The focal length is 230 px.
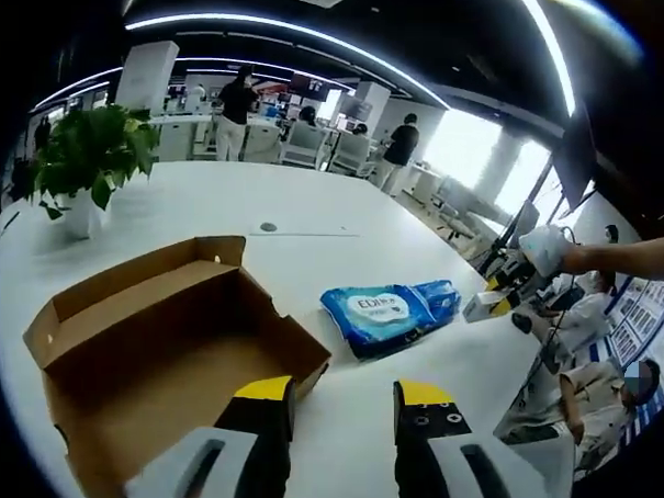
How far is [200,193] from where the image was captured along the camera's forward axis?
1.922 ft

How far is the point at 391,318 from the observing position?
0.327m

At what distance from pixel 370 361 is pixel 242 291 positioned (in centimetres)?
20.6

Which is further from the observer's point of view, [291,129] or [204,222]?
[291,129]

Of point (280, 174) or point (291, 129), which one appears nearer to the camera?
point (280, 174)

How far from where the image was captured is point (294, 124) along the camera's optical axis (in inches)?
91.04

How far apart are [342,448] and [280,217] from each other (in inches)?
20.72

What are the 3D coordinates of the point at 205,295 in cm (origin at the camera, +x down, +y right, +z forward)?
(5.1, -14.8, 23.8)

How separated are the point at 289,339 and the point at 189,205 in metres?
0.483

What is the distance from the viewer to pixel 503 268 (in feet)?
1.142

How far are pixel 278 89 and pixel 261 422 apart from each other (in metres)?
6.641

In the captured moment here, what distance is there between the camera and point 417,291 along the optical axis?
417mm

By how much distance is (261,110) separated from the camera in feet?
14.410

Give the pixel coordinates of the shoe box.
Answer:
[148, 350]

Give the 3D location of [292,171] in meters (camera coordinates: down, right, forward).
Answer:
(-0.344, -0.176, 0.977)

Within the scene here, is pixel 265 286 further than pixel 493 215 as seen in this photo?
No

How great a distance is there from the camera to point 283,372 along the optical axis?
25.0 centimetres

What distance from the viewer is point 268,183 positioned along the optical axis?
0.774 meters
